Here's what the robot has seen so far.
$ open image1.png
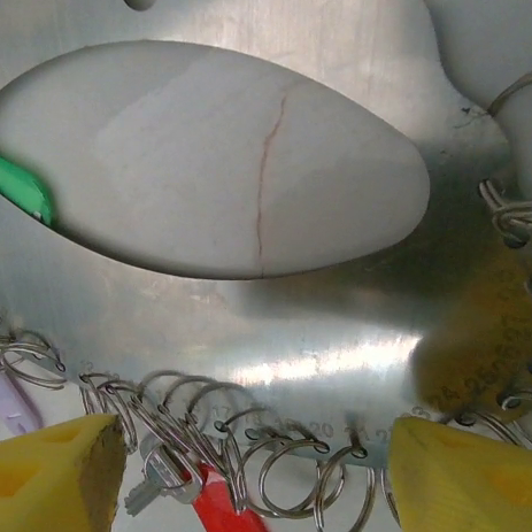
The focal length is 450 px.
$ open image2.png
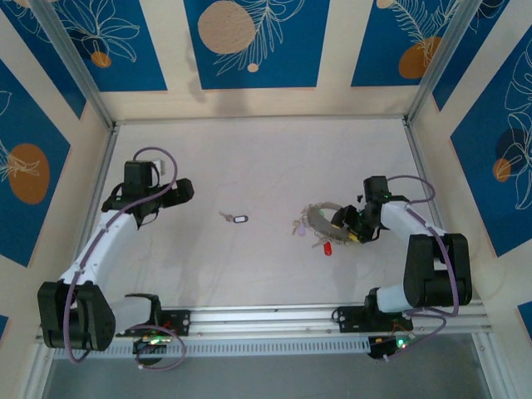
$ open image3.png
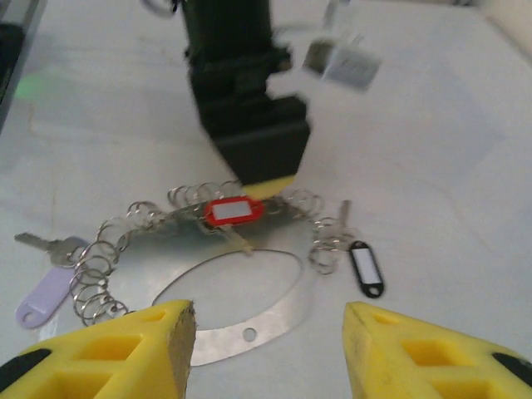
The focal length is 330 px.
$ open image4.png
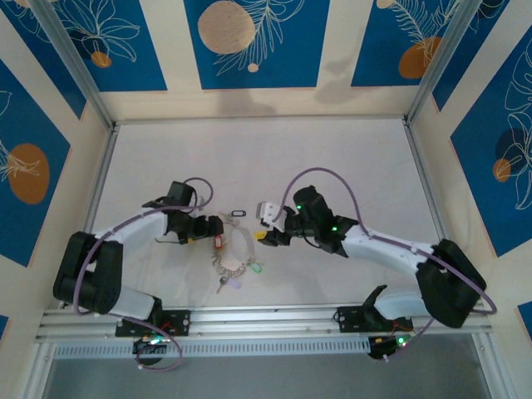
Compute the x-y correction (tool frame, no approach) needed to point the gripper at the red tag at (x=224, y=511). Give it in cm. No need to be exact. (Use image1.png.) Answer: Move 1 cm to the left and 6 cm down.
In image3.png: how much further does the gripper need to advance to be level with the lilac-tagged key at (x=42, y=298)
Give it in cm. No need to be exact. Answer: Approximately 9 cm.
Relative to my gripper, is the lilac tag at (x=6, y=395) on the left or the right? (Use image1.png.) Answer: Left, no doubt.
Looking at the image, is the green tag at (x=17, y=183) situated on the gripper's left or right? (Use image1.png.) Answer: Easy: left.
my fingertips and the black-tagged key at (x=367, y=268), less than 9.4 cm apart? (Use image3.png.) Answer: Nope
